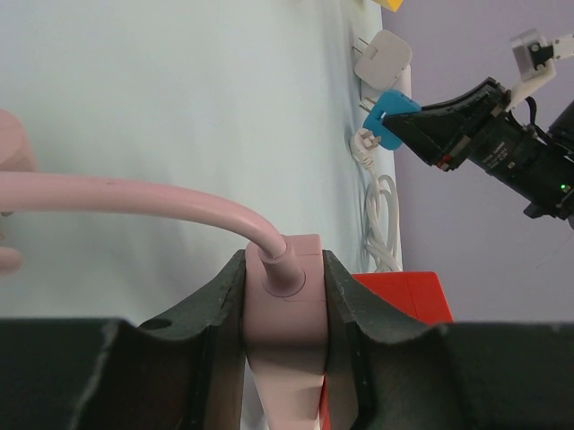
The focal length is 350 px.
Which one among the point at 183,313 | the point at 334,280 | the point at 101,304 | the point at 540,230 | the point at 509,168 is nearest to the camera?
the point at 183,313

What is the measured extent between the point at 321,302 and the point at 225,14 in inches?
8.23

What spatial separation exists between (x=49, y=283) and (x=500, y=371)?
5.98 inches

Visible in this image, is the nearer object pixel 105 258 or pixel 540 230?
pixel 105 258

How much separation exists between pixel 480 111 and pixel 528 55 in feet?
0.202

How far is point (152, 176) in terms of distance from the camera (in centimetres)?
17.8

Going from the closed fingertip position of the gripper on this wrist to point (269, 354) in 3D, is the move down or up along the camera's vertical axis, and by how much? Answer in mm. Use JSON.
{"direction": "down", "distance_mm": 27}

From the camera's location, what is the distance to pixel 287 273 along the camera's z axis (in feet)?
0.361

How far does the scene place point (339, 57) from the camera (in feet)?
1.383

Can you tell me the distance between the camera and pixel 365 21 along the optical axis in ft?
1.717

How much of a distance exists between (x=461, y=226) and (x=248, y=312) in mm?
664

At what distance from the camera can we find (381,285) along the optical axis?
0.167 m

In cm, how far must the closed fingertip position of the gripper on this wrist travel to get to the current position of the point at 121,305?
8.0

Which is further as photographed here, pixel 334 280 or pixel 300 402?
pixel 300 402

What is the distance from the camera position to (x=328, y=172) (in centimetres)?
37.9

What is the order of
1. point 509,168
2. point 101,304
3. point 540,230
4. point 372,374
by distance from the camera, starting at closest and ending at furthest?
1. point 372,374
2. point 101,304
3. point 509,168
4. point 540,230

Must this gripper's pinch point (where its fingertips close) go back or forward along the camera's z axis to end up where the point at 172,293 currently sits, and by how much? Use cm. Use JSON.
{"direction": "forward", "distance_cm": 3.7}

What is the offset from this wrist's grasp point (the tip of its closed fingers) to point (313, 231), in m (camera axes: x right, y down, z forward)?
(0.025, -0.004, 0.192)

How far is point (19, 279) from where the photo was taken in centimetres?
12.5

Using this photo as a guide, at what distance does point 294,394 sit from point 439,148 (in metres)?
0.340

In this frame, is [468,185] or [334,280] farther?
[468,185]

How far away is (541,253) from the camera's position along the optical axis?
62.5 centimetres

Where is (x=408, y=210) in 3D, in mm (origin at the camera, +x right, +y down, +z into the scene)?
(242, -14, 717)

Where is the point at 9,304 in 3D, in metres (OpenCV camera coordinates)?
(-0.099, 0.030, 0.122)

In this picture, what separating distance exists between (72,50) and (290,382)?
16.0 cm

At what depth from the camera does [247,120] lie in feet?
0.826

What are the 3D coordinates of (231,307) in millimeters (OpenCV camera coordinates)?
(-16, 24, 94)
